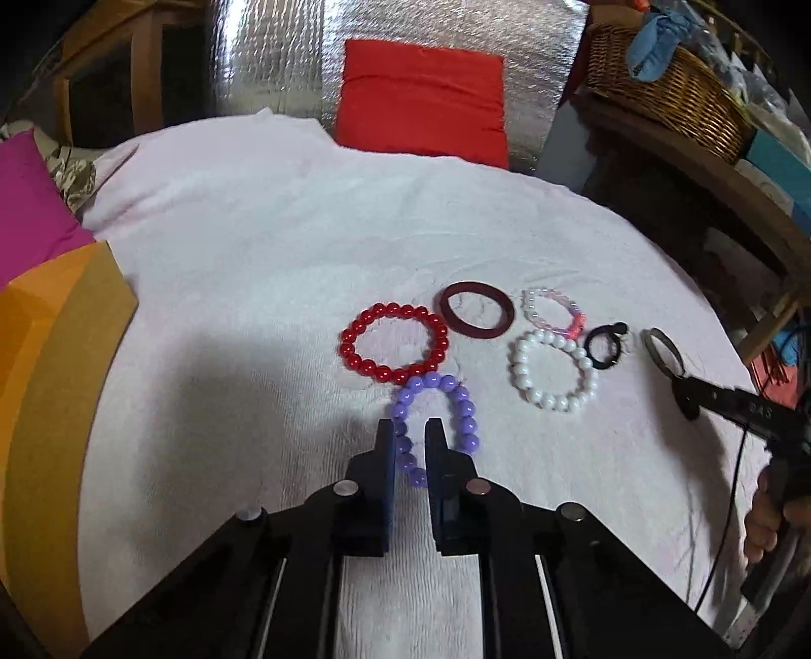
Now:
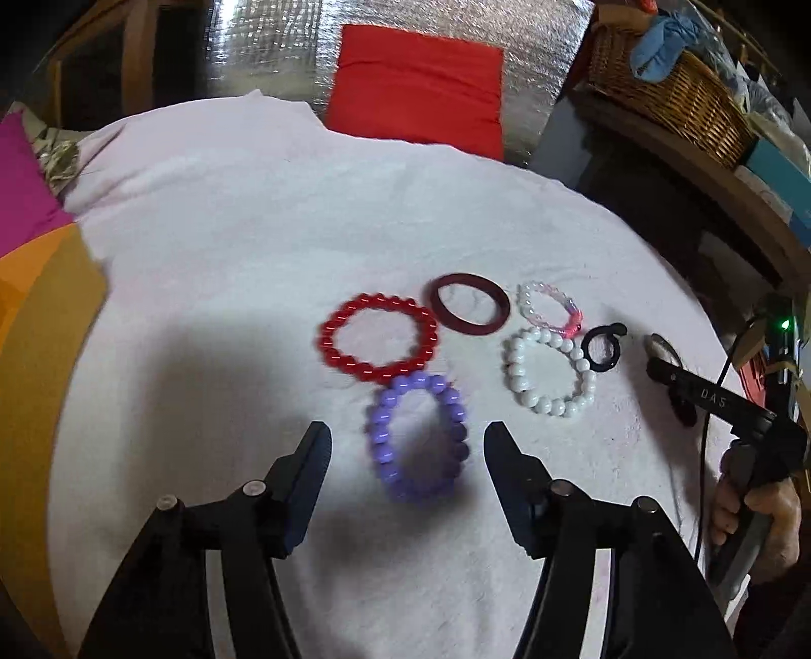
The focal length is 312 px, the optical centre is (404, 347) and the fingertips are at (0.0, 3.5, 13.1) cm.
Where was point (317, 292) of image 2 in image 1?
[335, 303]
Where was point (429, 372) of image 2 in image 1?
[441, 372]
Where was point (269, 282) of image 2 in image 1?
[290, 295]
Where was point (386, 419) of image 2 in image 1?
[403, 415]
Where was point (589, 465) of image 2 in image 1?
[591, 459]
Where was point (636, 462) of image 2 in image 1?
[639, 457]
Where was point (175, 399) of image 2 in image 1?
[203, 404]
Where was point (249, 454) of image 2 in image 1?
[274, 457]
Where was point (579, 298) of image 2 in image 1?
[581, 301]
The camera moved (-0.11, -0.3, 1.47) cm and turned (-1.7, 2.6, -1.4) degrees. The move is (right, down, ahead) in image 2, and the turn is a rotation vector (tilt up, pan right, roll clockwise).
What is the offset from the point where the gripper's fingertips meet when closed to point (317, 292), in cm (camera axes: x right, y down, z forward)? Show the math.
In image 1: (335, 303)
Lens distortion: small
Without the rotation = (335, 303) rotated by (1.7, -2.6, 1.4) degrees = (321, 291)
Disparity in x = 321 - 317 = 4 px, too small to triangulate
Depth ≈ 17.9 cm
Right of the camera ≈ -5.2 cm
Down from the camera ≈ -3.3 cm
Offset = (right, down, depth) - fingertips = (-5.2, -3.3, 17.9) - (0.0, 3.5, 13.1) = (-5.2, -6.8, 4.8) cm
Is that point where the fingertips would close? no
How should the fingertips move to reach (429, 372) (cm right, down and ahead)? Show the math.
In image 1: (441, 372)
Lens distortion: small
Without the rotation = (441, 372) rotated by (1.7, -2.6, 1.4) degrees = (426, 363)
Disparity in y = 363 - 372 = -9 px, too small to triangulate
Depth ≈ 16.0 cm
Right of the camera = (x - centre x) * depth / focal length = (429 - 404) * 16.0 / 312 = 1.3 cm
Down from the camera = (y - centre y) * depth / focal length = (372 - 347) * 16.0 / 312 = 1.3 cm
Offset = (right, down, depth) - fingertips = (1.3, 1.3, 16.0) - (0.0, 3.5, 13.1) = (1.3, -2.2, 2.9) cm
Is that point where the fingertips would close? no
